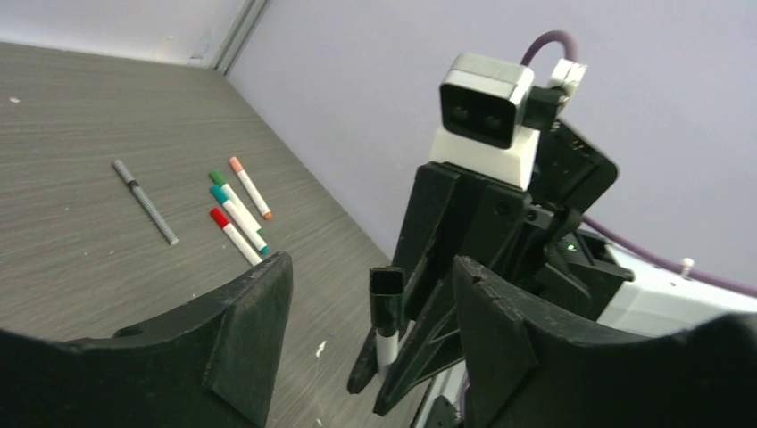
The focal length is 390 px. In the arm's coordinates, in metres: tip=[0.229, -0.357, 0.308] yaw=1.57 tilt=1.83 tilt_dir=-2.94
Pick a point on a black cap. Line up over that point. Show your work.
Black cap: pixel (386, 299)
Where the gripper would land: below the picture
Gap right in the picture ≈ 0.008 m
Gap up in the picture ≈ -0.012 m, ignoring height (the point only appears above the landing spot because of the viewpoint)
Picture right, in the arm's axes = (cos(yaw), sin(yaw)) = (cos(1.57), sin(1.57)) = (0.001, 1.000)
Picture up, in the arm's axes = (-sin(yaw), cos(yaw)) = (-1.000, 0.001)
Move = gap right × picture right + gap up × picture up = 0.008 × (0.001, 1.000) + (-0.012) × (-1.000, 0.001) = (0.012, 0.008) m
Target = tip + move = (0.229, -0.357) + (0.012, 0.008) = (0.241, -0.349) m
Length of the move = √(0.012² + 0.008²) = 0.014 m
Lined up to begin with (within 0.02 m)? 0.014 < 0.02, so yes
